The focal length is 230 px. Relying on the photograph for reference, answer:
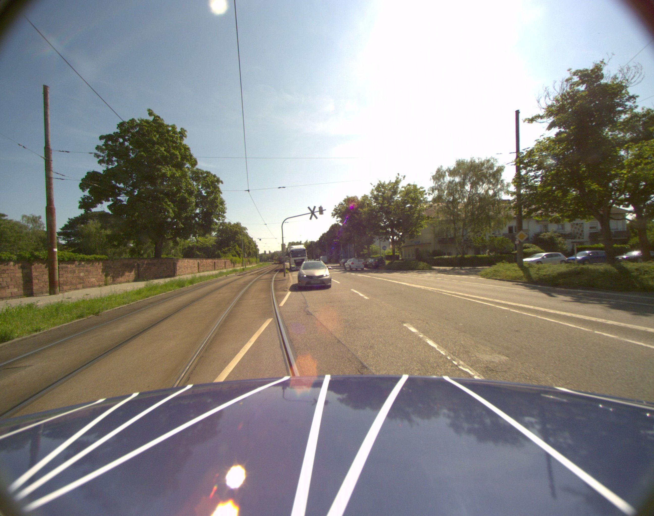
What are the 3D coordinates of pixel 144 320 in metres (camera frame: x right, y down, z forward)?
(-5.66, 1.83, 7.07)

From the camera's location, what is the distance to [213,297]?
10961mm

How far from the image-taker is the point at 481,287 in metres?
11.3

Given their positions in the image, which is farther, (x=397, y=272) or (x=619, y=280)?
(x=397, y=272)

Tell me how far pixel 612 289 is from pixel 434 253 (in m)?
24.0

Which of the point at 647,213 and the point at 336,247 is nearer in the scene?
the point at 647,213

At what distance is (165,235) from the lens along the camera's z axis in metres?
22.7

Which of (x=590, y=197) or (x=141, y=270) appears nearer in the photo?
(x=590, y=197)

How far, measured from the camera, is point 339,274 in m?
23.0

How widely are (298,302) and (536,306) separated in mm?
7661

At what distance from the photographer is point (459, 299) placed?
27.4 feet

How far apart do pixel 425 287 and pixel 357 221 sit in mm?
28847

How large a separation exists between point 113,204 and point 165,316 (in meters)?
18.3

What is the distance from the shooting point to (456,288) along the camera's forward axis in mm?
11173

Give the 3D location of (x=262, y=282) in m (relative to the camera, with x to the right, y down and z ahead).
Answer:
(-5.00, 1.63, 17.40)

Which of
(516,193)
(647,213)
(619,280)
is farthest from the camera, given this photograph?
(647,213)

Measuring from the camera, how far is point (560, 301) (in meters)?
7.51

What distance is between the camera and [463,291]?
33.0 ft

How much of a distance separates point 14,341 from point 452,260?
31880 millimetres

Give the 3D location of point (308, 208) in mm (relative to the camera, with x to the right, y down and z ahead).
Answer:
(-1818, -4641, 20670)

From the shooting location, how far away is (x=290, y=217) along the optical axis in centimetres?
1961

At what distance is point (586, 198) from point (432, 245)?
76.6ft

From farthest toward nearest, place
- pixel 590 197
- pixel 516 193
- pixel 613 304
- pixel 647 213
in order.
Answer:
pixel 647 213
pixel 516 193
pixel 590 197
pixel 613 304
